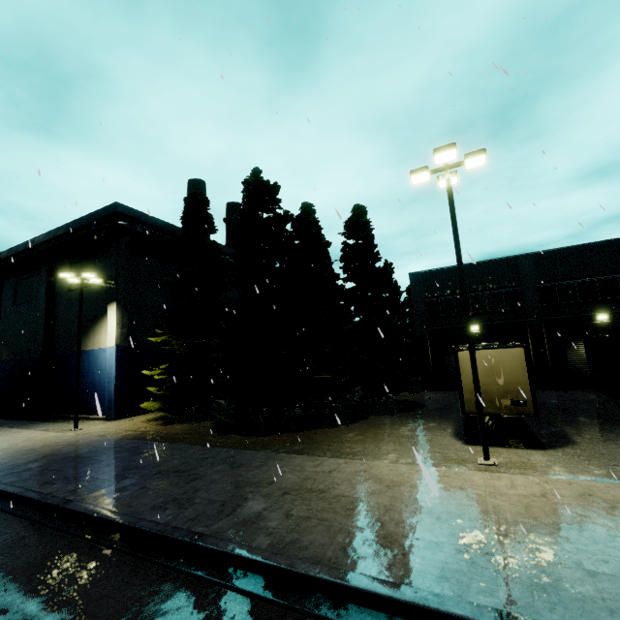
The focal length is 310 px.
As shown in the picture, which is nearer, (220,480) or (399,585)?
(399,585)

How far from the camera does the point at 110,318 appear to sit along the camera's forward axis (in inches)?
902

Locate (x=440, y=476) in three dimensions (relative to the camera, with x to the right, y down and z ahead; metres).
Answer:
(3.57, 4.55, 8.49)

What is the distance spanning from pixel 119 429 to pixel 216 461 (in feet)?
36.5

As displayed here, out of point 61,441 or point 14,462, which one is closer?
point 14,462

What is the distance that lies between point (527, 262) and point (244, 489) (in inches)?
991

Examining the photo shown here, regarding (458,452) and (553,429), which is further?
(553,429)

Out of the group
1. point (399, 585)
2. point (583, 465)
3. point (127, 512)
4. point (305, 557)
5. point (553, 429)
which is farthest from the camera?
point (553, 429)

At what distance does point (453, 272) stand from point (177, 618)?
87.3 feet

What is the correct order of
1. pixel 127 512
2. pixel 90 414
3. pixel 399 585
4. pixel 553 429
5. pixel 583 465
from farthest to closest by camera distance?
pixel 90 414
pixel 553 429
pixel 583 465
pixel 127 512
pixel 399 585

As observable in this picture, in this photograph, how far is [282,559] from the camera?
17.8 ft

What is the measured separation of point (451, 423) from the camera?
14625mm

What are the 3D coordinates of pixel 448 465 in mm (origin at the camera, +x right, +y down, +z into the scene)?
(4286, 4828, 9625)

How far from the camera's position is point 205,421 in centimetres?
1908

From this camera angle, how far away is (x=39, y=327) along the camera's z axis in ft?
90.0

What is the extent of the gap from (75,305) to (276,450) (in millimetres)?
23844

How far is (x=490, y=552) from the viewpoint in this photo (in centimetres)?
527

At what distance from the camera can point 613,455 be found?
9500mm

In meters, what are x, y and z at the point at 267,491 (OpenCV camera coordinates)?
(-1.12, 4.84, 8.26)

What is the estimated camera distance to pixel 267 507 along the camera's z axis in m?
7.41

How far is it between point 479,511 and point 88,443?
1677cm

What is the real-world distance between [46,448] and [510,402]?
2011 cm

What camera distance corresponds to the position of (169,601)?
504 cm
